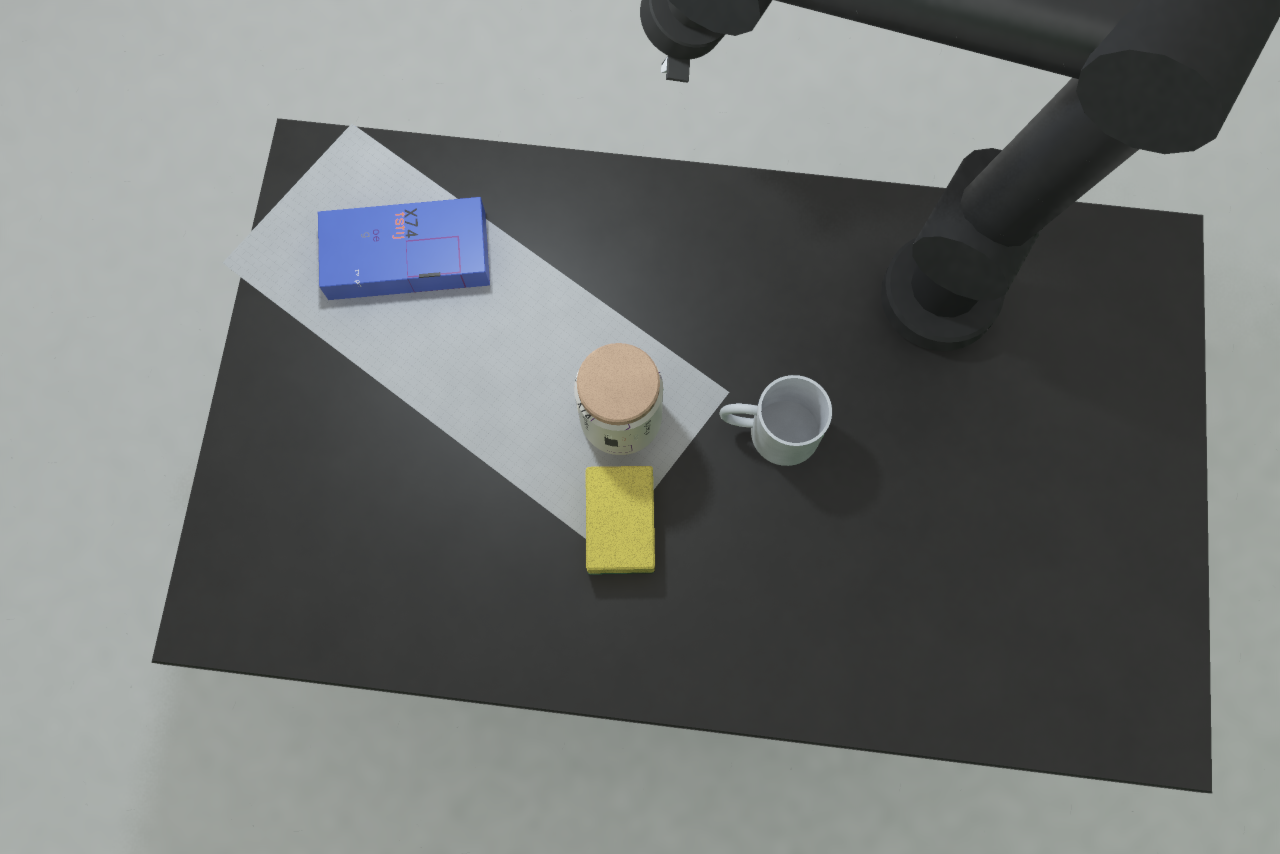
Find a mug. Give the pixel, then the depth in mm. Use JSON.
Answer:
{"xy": [786, 418], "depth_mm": 1227}

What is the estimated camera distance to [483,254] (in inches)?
48.95

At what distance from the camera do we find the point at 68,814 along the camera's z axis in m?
1.724

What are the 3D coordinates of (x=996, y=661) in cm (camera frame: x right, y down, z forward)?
(36.0, 23.7, 116.0)

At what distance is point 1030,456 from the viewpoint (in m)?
1.218

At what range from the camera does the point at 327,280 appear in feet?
4.056

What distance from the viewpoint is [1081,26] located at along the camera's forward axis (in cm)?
76.8

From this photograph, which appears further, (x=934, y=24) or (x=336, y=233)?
(x=336, y=233)

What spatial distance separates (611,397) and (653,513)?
0.138m

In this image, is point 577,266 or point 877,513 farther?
point 577,266

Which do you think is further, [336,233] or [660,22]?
[336,233]

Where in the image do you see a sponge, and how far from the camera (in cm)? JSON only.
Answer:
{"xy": [620, 520], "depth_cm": 116.8}

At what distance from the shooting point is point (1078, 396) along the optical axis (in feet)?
4.055

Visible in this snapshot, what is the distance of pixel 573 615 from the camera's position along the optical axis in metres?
1.175

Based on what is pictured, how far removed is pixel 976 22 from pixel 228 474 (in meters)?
0.857

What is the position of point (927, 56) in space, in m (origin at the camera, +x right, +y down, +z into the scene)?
(0.518, -0.668, 2.070)

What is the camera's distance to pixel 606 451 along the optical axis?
121.0 cm

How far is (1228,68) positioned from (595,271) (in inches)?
27.45

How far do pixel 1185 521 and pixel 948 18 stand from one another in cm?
65.0
